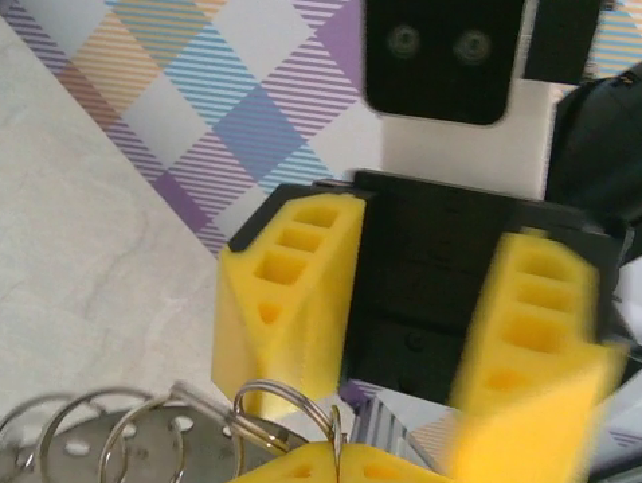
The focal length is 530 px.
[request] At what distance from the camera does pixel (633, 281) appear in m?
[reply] Around 0.631 m.
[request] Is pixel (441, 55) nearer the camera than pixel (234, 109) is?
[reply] Yes.
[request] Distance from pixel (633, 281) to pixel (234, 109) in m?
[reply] Estimated: 0.533 m.
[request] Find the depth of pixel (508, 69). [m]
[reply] Somewhere near 0.139 m.
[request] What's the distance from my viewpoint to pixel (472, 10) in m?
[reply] Close to 0.135 m.
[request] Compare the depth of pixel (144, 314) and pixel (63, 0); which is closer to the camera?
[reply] Pixel (144, 314) sits closer.
